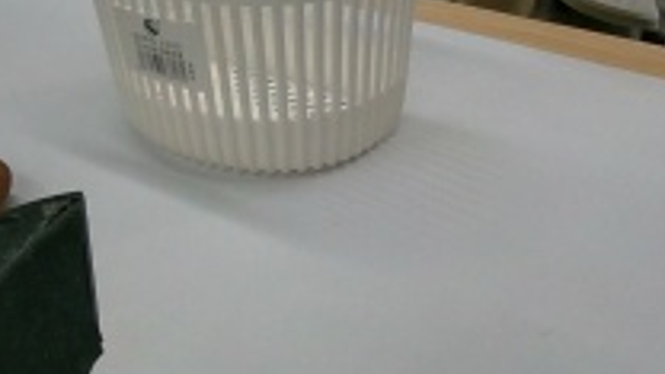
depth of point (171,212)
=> Roughly 11.5in.
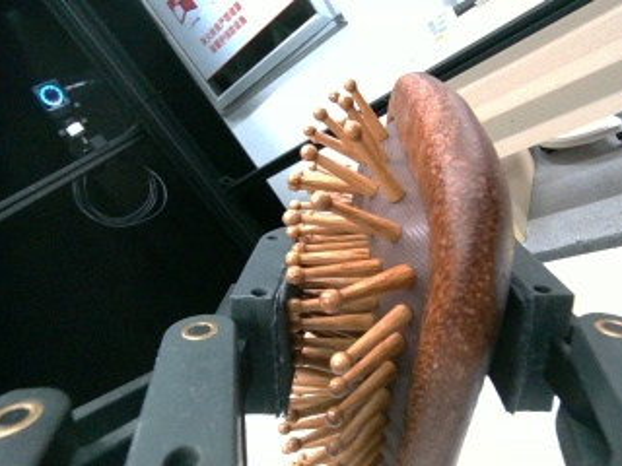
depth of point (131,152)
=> Roughly 55.7in.
